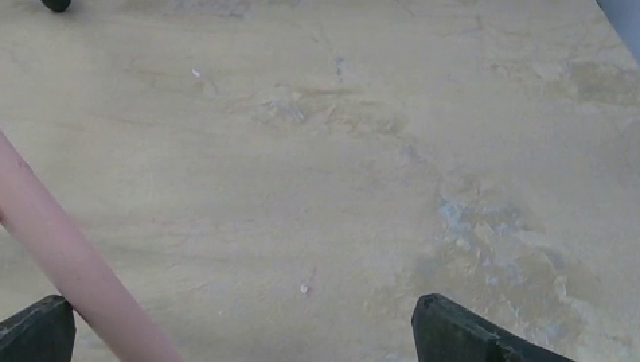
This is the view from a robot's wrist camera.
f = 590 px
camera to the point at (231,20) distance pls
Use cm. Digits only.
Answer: 40.0
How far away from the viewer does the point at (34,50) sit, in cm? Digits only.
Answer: 35.7
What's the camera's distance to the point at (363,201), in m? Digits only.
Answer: 0.305
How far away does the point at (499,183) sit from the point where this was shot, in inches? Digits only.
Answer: 12.8
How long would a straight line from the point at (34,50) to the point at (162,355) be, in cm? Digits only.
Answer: 28.3
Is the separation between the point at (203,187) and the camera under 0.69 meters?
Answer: Yes.
